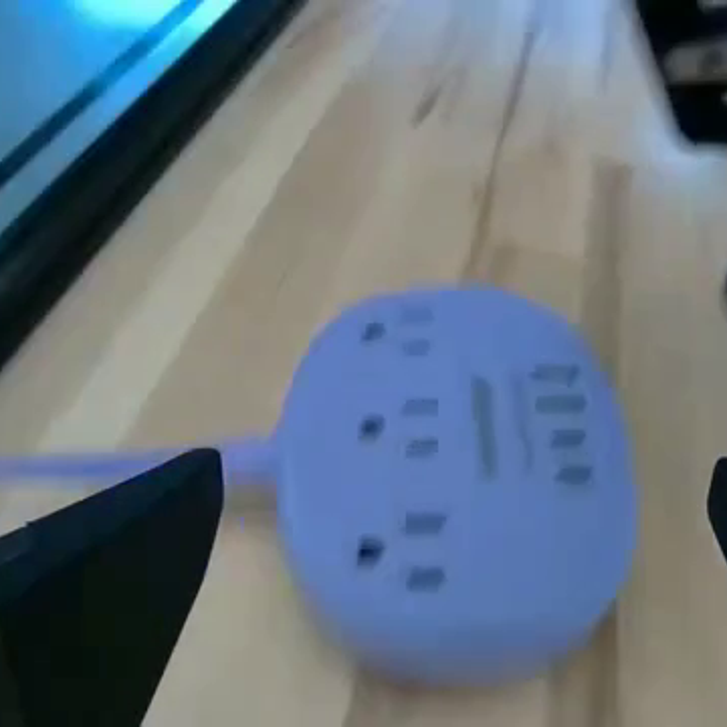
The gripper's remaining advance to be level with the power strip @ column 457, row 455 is 0.046 m.
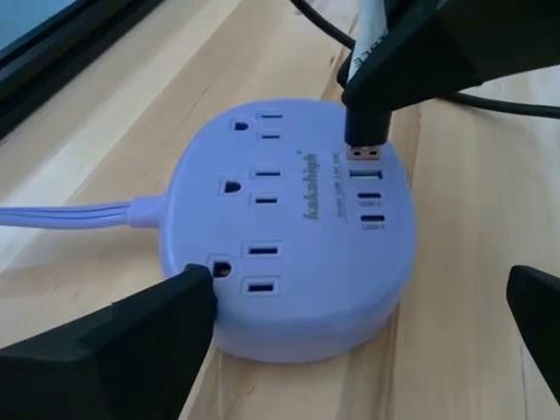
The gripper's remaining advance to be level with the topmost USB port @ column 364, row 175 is 0.034 m.
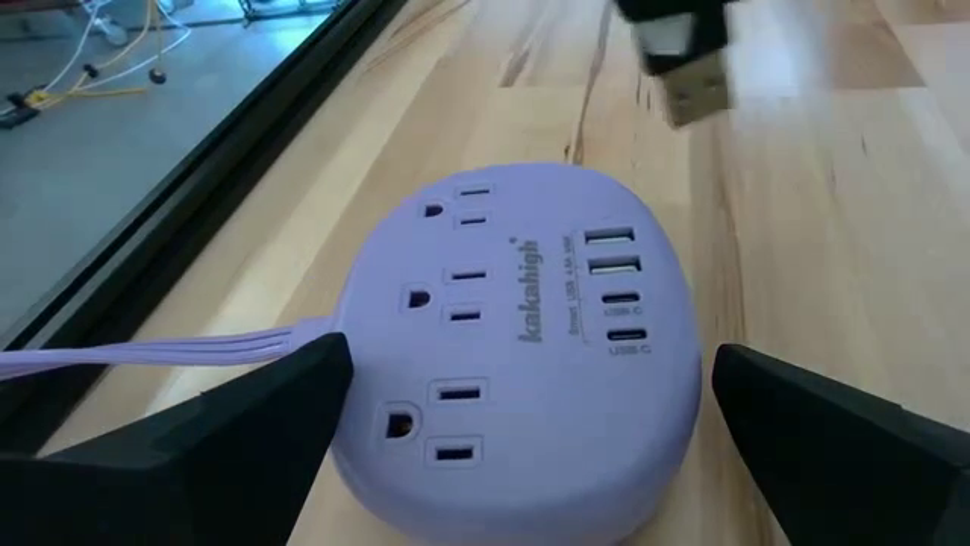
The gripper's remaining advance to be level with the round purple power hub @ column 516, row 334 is 0.011 m.
